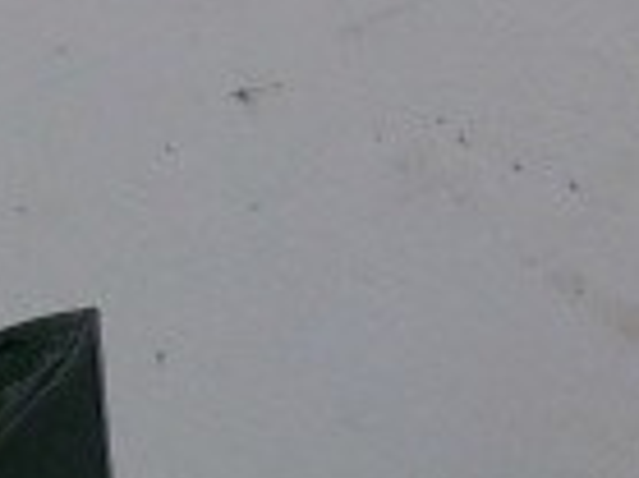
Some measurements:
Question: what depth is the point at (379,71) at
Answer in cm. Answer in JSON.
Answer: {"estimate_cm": 27.5}

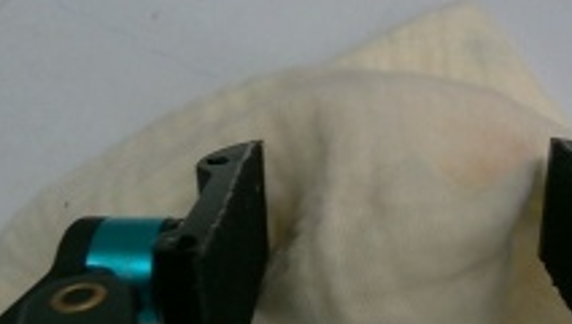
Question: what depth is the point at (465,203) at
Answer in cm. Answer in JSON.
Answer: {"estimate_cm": 10.5}

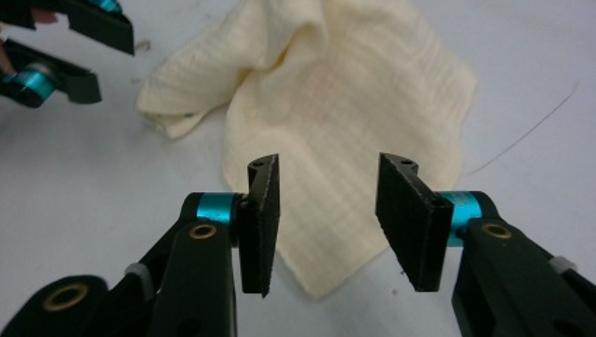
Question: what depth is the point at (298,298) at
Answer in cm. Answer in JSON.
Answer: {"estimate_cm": 15.5}

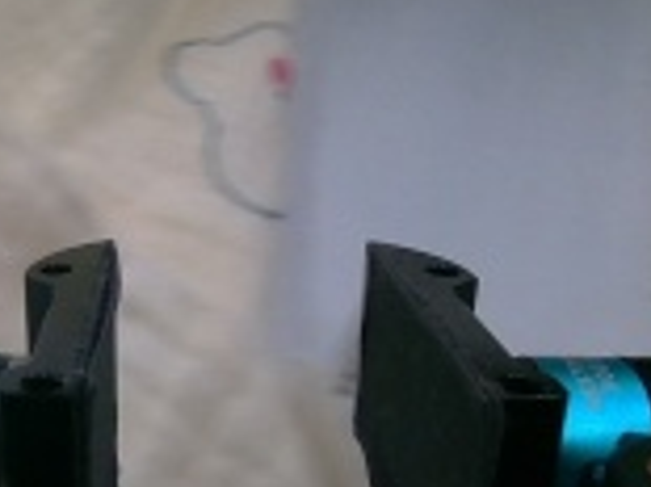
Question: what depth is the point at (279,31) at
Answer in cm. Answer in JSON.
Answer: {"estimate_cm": 23.7}

